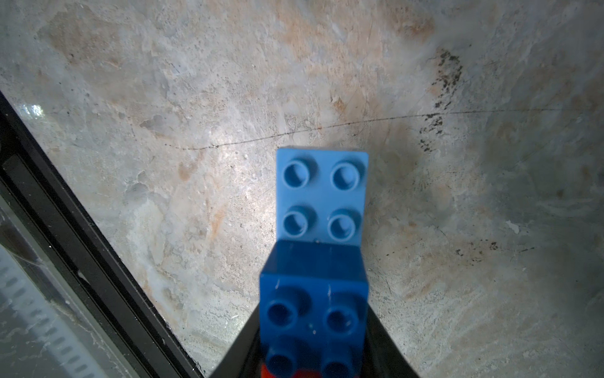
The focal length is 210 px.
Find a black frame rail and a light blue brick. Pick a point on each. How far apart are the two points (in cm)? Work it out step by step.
Black frame rail: at (81, 245), depth: about 18.3 cm
Light blue brick: at (321, 196), depth: about 7.2 cm
Gap in the image plane: about 20.4 cm
Depth gap = 18.3 - 7.2 = 11.1 cm
Distance = sqrt(gap in the image plane^2 + depth gap^2) = sqrt(20.4^2 + 11.1^2) = 23.2 cm
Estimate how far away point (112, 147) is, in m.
0.163
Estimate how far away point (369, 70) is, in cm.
13.5
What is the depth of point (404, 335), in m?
0.171
